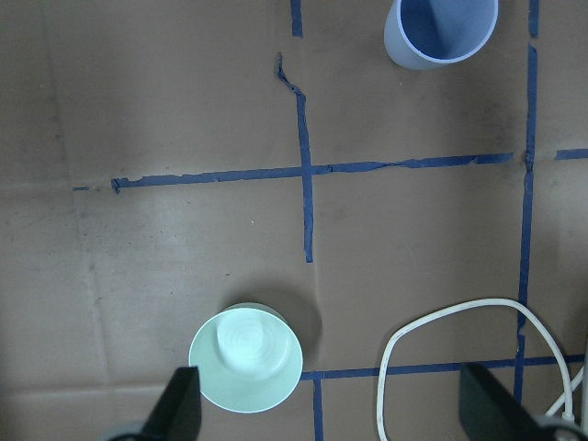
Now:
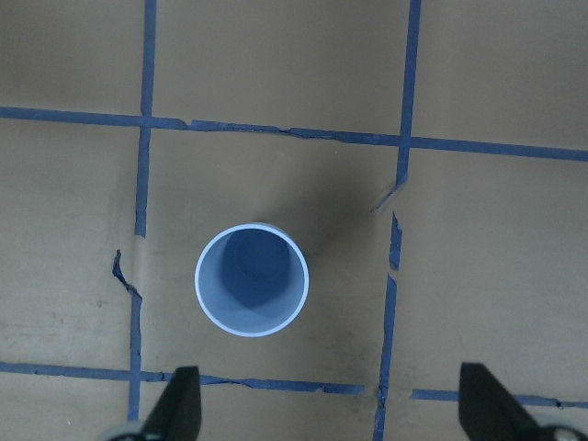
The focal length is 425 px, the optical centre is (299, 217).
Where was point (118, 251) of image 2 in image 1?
[279, 53]
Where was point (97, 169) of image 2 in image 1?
out of view
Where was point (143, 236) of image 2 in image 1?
[301, 37]
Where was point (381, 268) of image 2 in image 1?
[522, 38]
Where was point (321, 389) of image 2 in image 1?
[473, 161]
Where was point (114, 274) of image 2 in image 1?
[278, 76]
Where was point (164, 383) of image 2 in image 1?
[333, 174]
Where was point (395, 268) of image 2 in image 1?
[535, 36]
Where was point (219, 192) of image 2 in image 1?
out of view
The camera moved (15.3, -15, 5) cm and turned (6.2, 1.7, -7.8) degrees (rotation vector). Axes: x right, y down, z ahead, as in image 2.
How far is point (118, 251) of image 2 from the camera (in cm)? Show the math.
Match in image 1: (279, 53)
Lens distortion: small
With the camera's turn undone = (279, 53) rotated by (-6.2, -1.7, 7.8) degrees = (286, 102)
Parallax in x = 286 - 118 = 168 px
Pixels from centre = 286 - 299 = -13 px
Depth = (focal length · move right - pixels from centre · move ahead) / parallax = (425 · 15.3 - (-13) · 5) / 168 = (6502.5 - (-65)) / 168 = 6567.5 / 168 = 39.1 cm
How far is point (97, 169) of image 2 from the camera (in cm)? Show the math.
Match in image 1: out of view, so can't triangulate
Estimated depth ≈ 38.4 cm
